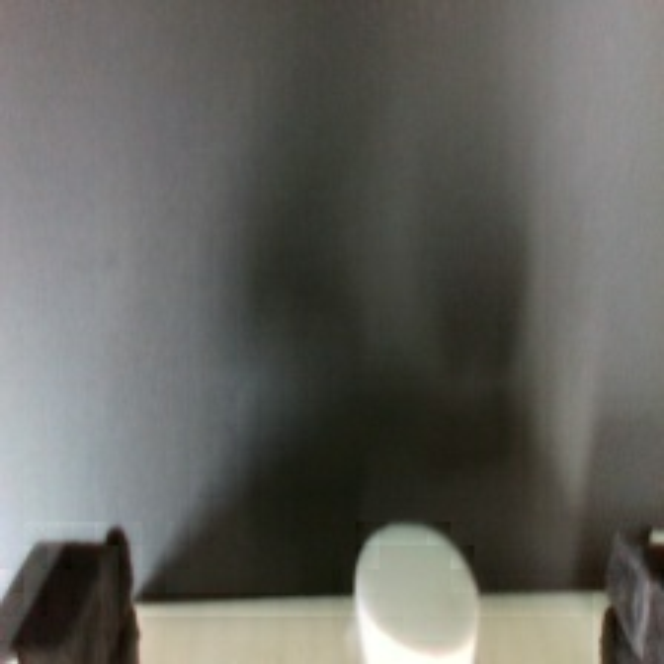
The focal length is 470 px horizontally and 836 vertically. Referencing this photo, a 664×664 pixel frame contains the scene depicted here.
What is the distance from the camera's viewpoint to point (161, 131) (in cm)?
8.9

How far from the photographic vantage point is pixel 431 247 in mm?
97

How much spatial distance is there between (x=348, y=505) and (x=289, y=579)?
0.018 meters

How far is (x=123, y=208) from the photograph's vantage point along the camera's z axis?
0.300 feet

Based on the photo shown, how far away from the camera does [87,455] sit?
0.335ft

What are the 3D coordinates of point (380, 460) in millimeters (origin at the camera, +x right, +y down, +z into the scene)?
(10, 17, 106)

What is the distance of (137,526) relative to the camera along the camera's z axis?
106 mm

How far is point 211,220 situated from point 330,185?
0.078 ft

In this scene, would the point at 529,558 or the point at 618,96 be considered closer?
the point at 618,96

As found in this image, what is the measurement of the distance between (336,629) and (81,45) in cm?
8.5

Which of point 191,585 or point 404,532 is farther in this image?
point 191,585

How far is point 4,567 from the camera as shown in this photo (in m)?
0.106

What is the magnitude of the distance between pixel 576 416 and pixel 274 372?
6.8 cm

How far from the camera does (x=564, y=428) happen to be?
0.107m

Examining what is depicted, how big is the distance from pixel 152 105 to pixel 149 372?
0.031m

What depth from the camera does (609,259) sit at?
99 millimetres

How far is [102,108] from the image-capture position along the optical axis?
0.287ft

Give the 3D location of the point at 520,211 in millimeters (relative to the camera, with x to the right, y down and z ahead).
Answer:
(38, -13, 96)

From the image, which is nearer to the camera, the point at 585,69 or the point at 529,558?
the point at 585,69

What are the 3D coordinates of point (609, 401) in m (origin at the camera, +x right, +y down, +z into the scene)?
(0.062, 0.010, 0.106)

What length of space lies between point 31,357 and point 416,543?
0.264 feet
